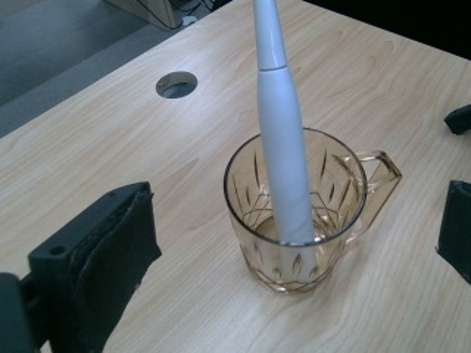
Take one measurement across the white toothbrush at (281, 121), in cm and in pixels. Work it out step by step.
Physical size ≈ 2.2 cm
Edge pixels: (259, 125), (301, 119)
Size in pixels = √((301 − 259)² + (125 − 119)²) = 42 px
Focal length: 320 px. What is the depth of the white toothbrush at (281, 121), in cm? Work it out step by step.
Distance from the camera = focal length × physical size ÷ size in pixels = 320 × 2.2 ÷ 42 = 16.8 cm
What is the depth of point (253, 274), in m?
0.236
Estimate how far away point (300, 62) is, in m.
0.393
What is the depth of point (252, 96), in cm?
36.0
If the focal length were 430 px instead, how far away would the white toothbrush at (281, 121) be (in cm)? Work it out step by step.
Distance from the camera = focal length × physical size ÷ size in pixels = 430 × 2.2 ÷ 42 = 22.5 cm
